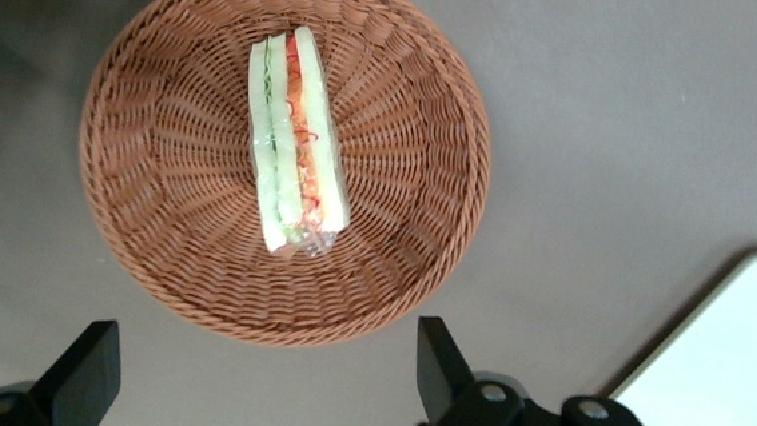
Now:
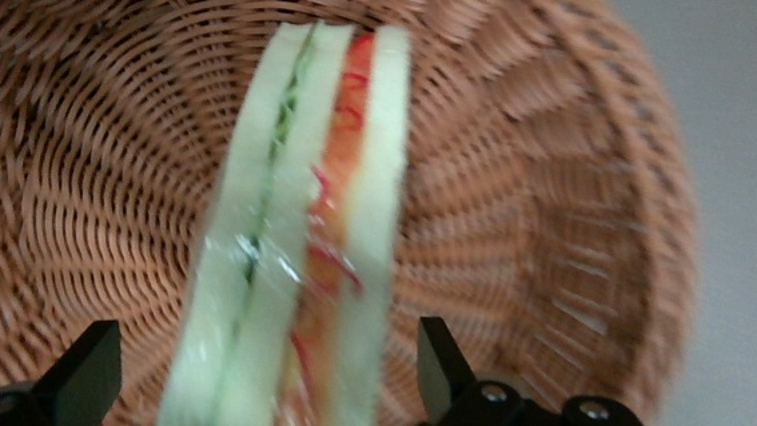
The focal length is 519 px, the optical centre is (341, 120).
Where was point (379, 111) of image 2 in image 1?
[306, 67]
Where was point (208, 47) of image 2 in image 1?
[224, 67]
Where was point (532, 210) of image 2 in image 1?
[410, 88]
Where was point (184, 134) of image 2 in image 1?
[228, 113]
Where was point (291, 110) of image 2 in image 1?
[269, 81]
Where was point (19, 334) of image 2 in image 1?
[185, 243]
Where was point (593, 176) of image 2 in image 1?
[421, 60]
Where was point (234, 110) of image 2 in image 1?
[247, 93]
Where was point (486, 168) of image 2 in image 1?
[379, 76]
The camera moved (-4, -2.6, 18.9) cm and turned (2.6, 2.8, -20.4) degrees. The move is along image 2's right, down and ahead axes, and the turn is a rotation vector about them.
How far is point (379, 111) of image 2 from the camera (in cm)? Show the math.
In image 1: (306, 67)
Lens distortion: small
With the camera's turn undone = (306, 67) rotated by (-2.6, -2.8, 20.4) degrees = (298, 77)
Shift in x = 298 − 379 = -81 px
Pixels from centre = 298 − 341 = -43 px
Depth = (focal length × move right − pixels from centre × move ahead) ÷ shift = (519 × (-4) − (-43) × 18.9) ÷ (-81) = (-2076 − (-812.7)) ÷ (-81) = -1263.3 ÷ (-81) = 15.6 cm
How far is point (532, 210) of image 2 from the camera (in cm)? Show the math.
In image 1: (410, 88)
Lens distortion: small
With the camera's turn undone = (410, 88) rotated by (-2.6, -2.8, 20.4) degrees = (387, 133)
Shift in x = 387 − 532 = -145 px
Pixels from centre = 387 − 341 = 46 px
Depth = (focal length × move right − pixels from centre × move ahead) ÷ shift = (519 × (-4) − 46 × 18.9) ÷ (-145) = (-2076 − 869.4) ÷ (-145) = -2945.4 ÷ (-145) = 20.3 cm
